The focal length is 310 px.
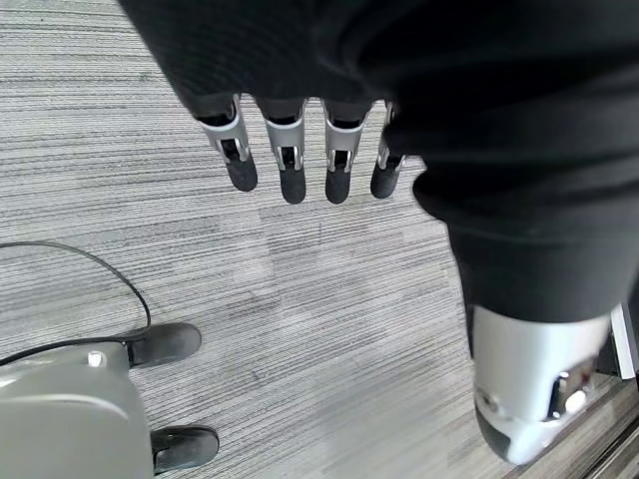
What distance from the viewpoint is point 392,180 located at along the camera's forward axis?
0.18 meters

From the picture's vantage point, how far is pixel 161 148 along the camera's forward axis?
56.5cm

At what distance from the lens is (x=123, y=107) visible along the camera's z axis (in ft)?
1.80

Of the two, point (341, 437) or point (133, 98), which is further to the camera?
point (341, 437)

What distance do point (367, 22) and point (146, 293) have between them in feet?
1.93

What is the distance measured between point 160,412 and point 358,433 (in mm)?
393

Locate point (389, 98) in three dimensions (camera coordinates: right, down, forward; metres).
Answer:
(0.013, -0.032, 0.063)

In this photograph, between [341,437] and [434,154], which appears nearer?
[434,154]

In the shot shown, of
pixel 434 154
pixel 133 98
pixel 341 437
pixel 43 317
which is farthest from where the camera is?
pixel 341 437

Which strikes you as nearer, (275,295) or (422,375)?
(275,295)

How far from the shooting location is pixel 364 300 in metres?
0.69

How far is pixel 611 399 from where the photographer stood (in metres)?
1.10

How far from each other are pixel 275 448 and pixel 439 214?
66.3 centimetres

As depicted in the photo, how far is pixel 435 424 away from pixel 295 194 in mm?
757

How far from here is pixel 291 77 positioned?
70 mm

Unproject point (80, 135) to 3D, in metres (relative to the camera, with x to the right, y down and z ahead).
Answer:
(-0.409, -0.203, 0.520)

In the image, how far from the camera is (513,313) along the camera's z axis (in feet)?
0.23

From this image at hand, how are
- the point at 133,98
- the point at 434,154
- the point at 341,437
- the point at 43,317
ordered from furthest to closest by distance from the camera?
the point at 341,437 > the point at 133,98 > the point at 43,317 > the point at 434,154

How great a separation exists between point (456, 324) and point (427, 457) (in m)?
0.32

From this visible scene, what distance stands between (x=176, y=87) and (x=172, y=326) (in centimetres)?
54.1

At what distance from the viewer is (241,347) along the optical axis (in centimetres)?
58.8

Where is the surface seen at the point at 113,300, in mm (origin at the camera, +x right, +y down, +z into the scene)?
(-353, 72, 520)

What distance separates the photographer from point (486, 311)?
0.252 feet
